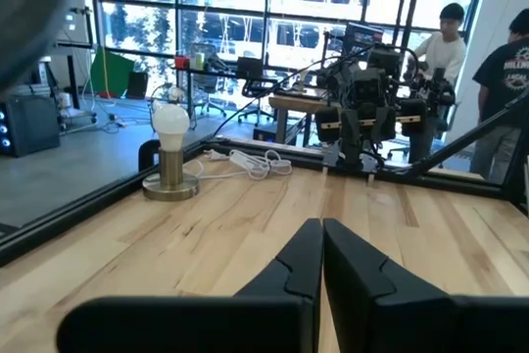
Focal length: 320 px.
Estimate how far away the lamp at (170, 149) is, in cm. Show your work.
Physical size: about 16.0 cm
Opposite edges: (170, 104), (170, 200)
Size in pixels = 200 - 104 = 96 px
Distance = focal length * physical size / size in pixels = 320 * 16.0 / 96 = 53.3 cm
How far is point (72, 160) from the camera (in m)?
2.987
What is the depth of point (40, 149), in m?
3.106
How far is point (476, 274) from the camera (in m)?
0.428
